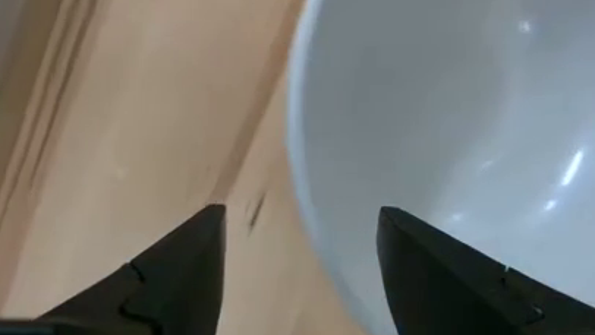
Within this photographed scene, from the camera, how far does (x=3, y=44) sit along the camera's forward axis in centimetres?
14.5

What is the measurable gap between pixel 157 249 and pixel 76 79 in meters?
0.10

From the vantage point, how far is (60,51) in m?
0.15

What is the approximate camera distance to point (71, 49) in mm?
151

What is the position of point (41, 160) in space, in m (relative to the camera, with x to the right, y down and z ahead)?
(-0.087, -0.002, 0.155)

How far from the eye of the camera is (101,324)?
58mm

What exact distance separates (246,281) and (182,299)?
11.7 cm

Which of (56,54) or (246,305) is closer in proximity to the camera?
(56,54)

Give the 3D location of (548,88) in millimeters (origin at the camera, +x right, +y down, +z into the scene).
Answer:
(90, -29, 175)

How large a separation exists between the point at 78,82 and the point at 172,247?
99 mm

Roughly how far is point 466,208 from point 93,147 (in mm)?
136

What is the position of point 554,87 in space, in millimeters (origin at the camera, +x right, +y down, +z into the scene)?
(92, -29, 175)

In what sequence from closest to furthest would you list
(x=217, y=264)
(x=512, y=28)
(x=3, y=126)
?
(x=217, y=264) < (x=3, y=126) < (x=512, y=28)

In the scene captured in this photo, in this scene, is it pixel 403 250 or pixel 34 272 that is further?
pixel 34 272

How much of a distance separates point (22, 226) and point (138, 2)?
0.285 feet

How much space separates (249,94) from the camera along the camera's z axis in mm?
168

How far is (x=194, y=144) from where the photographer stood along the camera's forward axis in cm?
16.7

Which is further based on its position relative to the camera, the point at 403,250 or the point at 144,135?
the point at 144,135

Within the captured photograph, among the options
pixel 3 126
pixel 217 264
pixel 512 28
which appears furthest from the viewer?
pixel 512 28

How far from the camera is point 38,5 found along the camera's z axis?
14.6cm

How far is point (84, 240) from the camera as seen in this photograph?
16.5 cm

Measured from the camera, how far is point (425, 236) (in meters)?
0.09

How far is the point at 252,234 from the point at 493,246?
0.09m
